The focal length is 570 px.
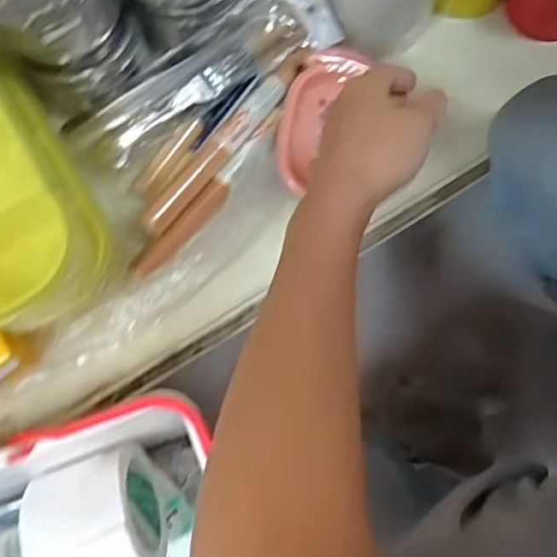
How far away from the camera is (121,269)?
0.563m

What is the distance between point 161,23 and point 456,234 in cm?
41.6

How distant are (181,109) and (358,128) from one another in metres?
0.307

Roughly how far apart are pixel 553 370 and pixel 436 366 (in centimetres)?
13.3

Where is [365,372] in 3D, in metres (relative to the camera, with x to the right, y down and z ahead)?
(0.106, 0.110, 0.691)

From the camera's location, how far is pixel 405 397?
612 mm

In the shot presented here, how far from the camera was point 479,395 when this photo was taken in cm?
62.8

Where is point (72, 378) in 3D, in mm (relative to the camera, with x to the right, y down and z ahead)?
(-188, 90, 558)

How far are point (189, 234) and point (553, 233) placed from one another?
1.082ft

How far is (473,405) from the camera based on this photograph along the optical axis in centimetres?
61.6

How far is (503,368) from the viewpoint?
675 mm

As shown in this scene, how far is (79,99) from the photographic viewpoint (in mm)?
552

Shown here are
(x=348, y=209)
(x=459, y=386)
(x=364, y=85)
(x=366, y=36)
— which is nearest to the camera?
(x=348, y=209)

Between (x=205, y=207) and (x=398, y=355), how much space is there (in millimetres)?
300

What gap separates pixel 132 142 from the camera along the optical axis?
584 mm

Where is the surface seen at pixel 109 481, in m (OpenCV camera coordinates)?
(-0.140, 0.168, 0.516)

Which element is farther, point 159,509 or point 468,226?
point 468,226

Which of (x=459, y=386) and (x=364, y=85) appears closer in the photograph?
(x=364, y=85)

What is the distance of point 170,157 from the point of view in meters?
0.580

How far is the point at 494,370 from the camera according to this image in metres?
0.679

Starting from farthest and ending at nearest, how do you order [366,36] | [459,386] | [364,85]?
[459,386]
[366,36]
[364,85]

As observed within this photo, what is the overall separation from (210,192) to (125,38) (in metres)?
0.183

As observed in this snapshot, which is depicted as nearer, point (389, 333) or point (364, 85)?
point (364, 85)
